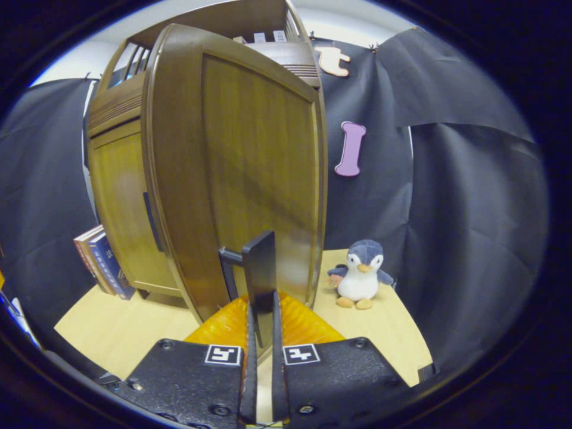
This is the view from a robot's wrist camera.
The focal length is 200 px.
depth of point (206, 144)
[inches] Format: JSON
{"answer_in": 4.8}

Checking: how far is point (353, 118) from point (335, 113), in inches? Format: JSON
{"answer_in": 3.7}

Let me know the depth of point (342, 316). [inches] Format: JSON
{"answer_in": 17.9}

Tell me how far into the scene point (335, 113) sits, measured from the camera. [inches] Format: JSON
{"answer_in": 30.0}

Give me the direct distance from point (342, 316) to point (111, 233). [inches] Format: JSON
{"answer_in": 27.7}

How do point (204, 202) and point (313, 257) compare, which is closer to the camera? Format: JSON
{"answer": "point (204, 202)"}

